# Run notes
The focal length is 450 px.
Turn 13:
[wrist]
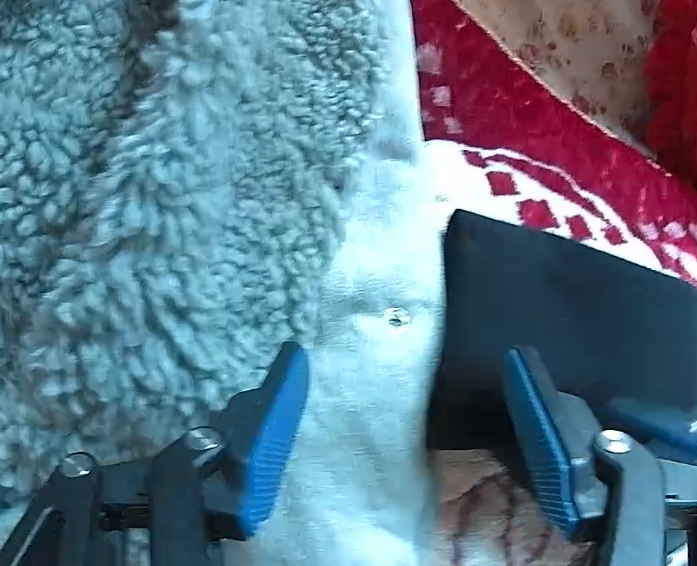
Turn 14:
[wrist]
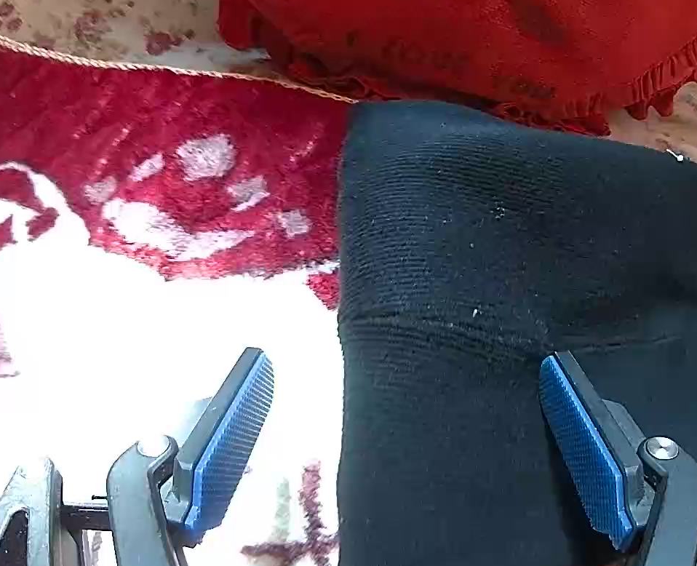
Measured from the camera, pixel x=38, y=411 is 13.9 centimeters away.
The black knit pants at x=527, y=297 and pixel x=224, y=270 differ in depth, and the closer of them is the black knit pants at x=527, y=297.
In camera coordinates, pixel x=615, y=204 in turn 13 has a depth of 27.6 centimeters.
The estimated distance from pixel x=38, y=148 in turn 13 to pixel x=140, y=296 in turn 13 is 5.6 centimeters.
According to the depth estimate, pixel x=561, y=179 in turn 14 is 12.9 centimeters from the camera.
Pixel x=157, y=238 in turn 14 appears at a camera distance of 16.9 centimeters.
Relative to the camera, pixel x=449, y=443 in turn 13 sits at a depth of 18.0 centimeters.
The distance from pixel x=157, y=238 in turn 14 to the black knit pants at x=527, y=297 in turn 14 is 13.8 centimeters.
